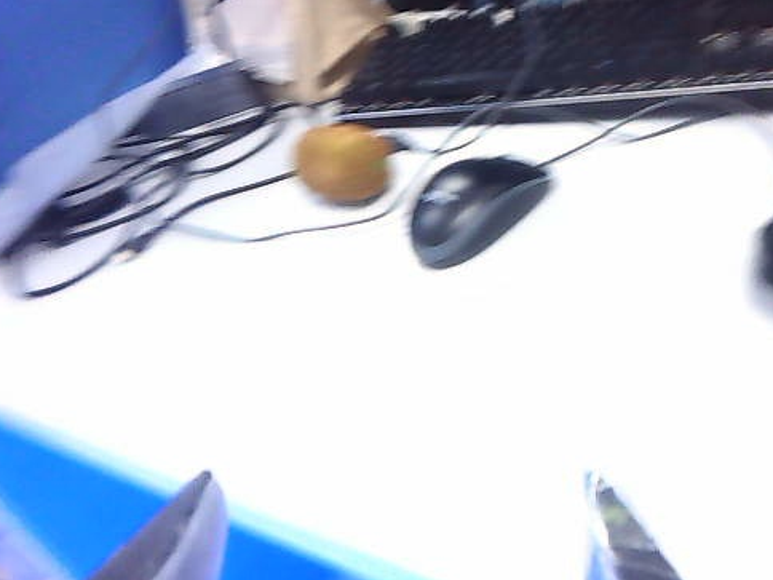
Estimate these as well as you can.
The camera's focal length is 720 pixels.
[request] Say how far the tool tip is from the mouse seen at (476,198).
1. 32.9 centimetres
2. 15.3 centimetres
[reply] 1
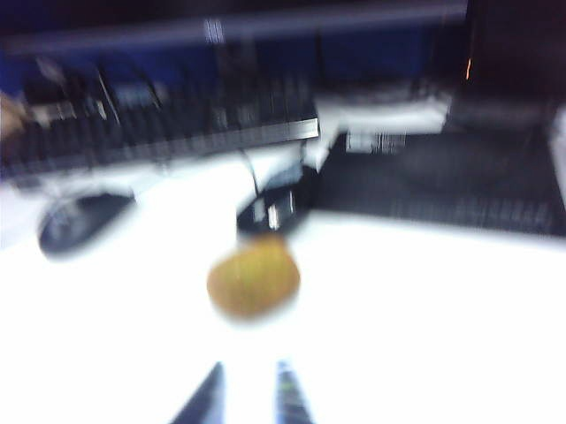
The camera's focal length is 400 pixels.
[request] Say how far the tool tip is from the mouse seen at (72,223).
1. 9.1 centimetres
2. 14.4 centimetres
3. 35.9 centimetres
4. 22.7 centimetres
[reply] 3
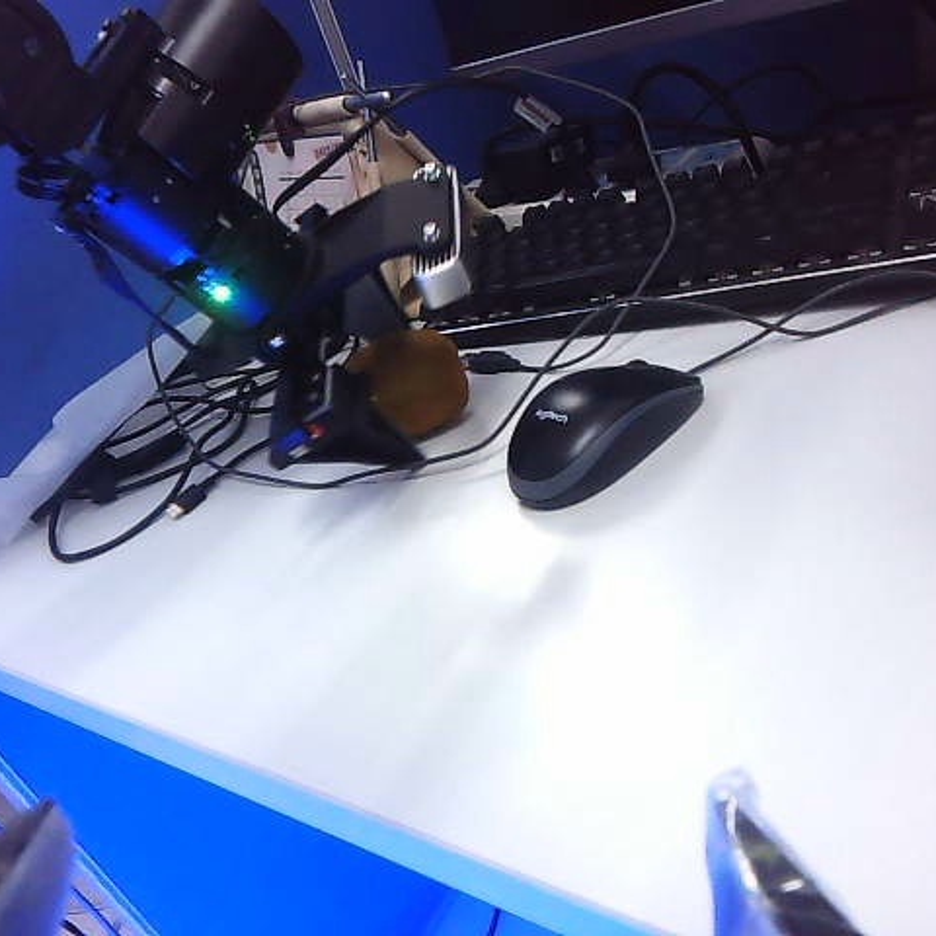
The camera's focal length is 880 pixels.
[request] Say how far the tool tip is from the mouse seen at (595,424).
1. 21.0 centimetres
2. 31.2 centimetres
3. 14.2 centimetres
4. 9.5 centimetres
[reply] 2
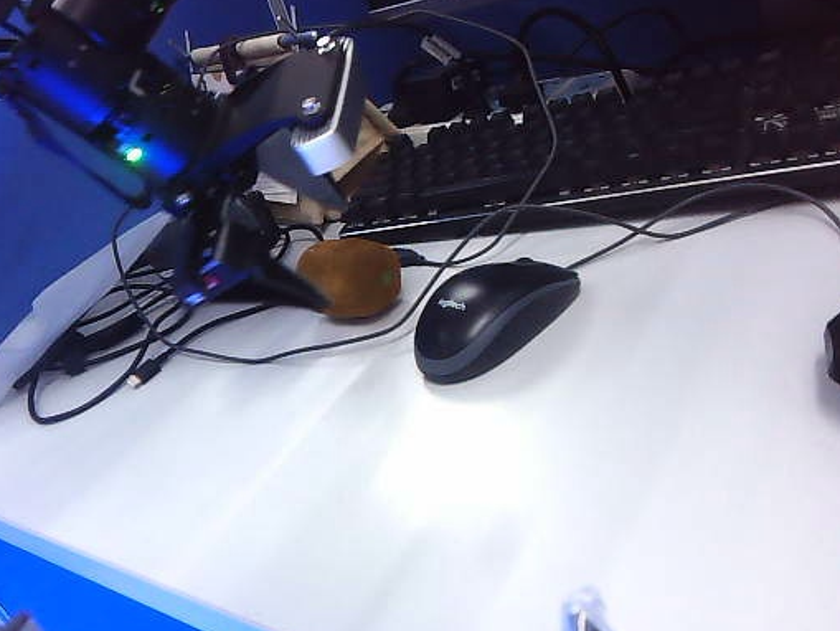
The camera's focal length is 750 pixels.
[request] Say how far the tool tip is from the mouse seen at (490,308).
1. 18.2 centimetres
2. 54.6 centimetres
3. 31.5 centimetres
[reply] 3
